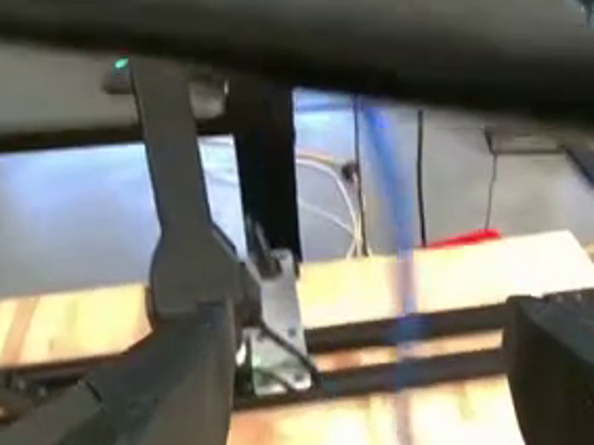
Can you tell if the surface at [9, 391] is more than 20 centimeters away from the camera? Yes.
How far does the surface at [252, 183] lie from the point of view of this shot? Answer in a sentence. Relative to the camera, the surface at [252, 183] sits at a depth of 83.6 centimeters.
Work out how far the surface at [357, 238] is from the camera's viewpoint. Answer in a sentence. Seen from the camera, the surface at [357, 238] lies at a depth of 199.9 centimeters.
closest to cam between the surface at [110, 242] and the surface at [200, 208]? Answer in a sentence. For the surface at [110, 242] versus the surface at [200, 208], closer to the camera is the surface at [200, 208].
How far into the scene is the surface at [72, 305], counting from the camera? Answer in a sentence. The surface at [72, 305] sits 72.6 centimeters from the camera.
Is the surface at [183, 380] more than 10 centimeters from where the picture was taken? No.
